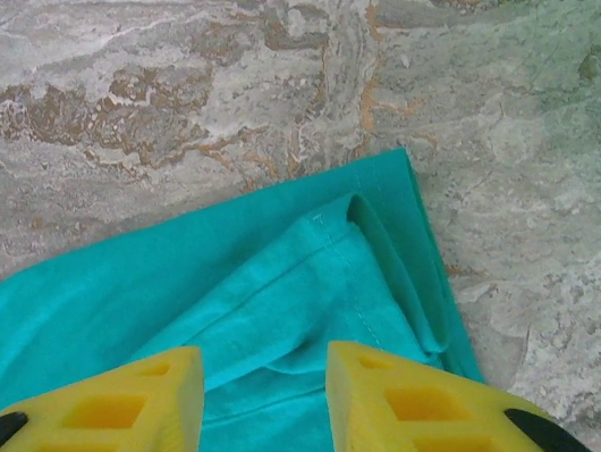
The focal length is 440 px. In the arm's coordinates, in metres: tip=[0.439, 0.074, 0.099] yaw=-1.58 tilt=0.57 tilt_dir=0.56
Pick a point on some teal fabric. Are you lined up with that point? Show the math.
Teal fabric: pixel (279, 270)
Going straight down, the gripper lands at: (324, 303)
Offset right in the image ~ -0.015 m
Offset up in the image ~ 0.012 m
Image right, in the arm's axes = (cos(yaw), sin(yaw)) = (cos(-1.58), sin(-1.58)) = (-0.009, -1.000)
Image up, in the arm's axes = (-sin(yaw), cos(yaw)) = (1.000, -0.009)
Move = offset right * image right + offset up * image up = -0.015 * (-0.009, -1.000) + 0.012 * (1.000, -0.009) = (0.012, 0.015) m
Target = tip + move = (0.439, 0.074) + (0.012, 0.015) = (0.451, 0.089) m
Distance to move = sqrt(0.012**2 + 0.015**2) = 0.019 m
Lined up (within 0.02 m)? 0.019 < 0.02, so yes
